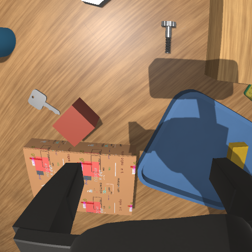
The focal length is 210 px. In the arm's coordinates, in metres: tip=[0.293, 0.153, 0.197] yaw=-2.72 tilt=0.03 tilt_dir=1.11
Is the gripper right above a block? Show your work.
Block: at (76, 122)
Going straight down, the gripper lands at: (139, 93)
Offset right in the picture ≈ -0.080 m
Offset up in the picture ≈ -0.025 m
Picture right, in the arm's axes = (cos(yaw), sin(yaw)) = (cos(-2.72), sin(-2.72)) = (-0.912, -0.409)
Picture up, in the arm's axes = (-sin(yaw), cos(yaw)) = (0.409, -0.912)
Move = offset right · picture right + offset up · picture up = -0.080 · (-0.912, -0.409) + (-0.025) · (0.409, -0.912) = (0.063, 0.056) m
Goal = tip + move = (0.293, 0.153) + (0.063, 0.056) = (0.356, 0.209) m
Length of the move = √(0.063² + 0.056²) = 0.084 m
Lined up (within 0.02 m)? 0.084 ≥ 0.02, so no
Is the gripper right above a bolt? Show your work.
Bolt: at (168, 33)
Going straight down, the gripper lands at: (139, 93)
Offset right in the picture ≈ 0.038 m
Offset up in the picture ≈ 0.083 m
Picture right, in the arm's axes = (cos(yaw), sin(yaw)) = (cos(-2.72), sin(-2.72)) = (-0.912, -0.409)
Picture up, in the arm's axes = (-sin(yaw), cos(yaw)) = (0.409, -0.912)
Move = offset right · picture right + offset up · picture up = 0.038 · (-0.912, -0.409) + 0.083 · (0.409, -0.912) = (-0.001, -0.091) m
Goal = tip + move = (0.293, 0.153) + (-0.001, -0.091) = (0.292, 0.062) m
Length of the move = √((-0.001)² + (-0.091)²) = 0.091 m
Lined up (within 0.02 m)? 0.091 ≥ 0.02, so no
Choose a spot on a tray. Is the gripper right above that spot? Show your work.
Tray: at (197, 147)
Going straight down, the gripper lands at: (139, 93)
Offset right in the picture ≈ 0.091 m
Offset up in the picture ≈ -0.085 m
Picture right, in the arm's axes = (cos(yaw), sin(yaw)) = (cos(-2.72), sin(-2.72)) = (-0.912, -0.409)
Picture up, in the arm's axes = (-sin(yaw), cos(yaw)) = (0.409, -0.912)
Move = offset right · picture right + offset up · picture up = 0.091 · (-0.912, -0.409) + (-0.085) · (0.409, -0.912) = (-0.118, 0.040) m
Goal = tip + move = (0.293, 0.153) + (-0.118, 0.040) = (0.175, 0.193) m
Length of the move = √((-0.118)² + 0.040²) = 0.125 m
Lined up (within 0.02 m)? 0.125 ≥ 0.02, so no
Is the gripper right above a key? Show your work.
Key: at (40, 101)
Going straight down, the gripper lands at: (139, 93)
Offset right in the picture ≈ -0.146 m
Offset up in the picture ≈ -0.006 m
Picture right, in the arm's axes = (cos(yaw), sin(yaw)) = (cos(-2.72), sin(-2.72)) = (-0.912, -0.409)
Picture up, in the arm's axes = (-sin(yaw), cos(yaw)) = (0.409, -0.912)
Move = offset right · picture right + offset up · picture up = -0.146 · (-0.912, -0.409) + (-0.006) · (0.409, -0.912) = (0.131, 0.065) m
Goal = tip + move = (0.293, 0.153) + (0.131, 0.065) = (0.424, 0.218) m
Length of the move = √(0.131² + 0.065²) = 0.146 m
Lined up (within 0.02 m)? 0.146 ≥ 0.02, so no
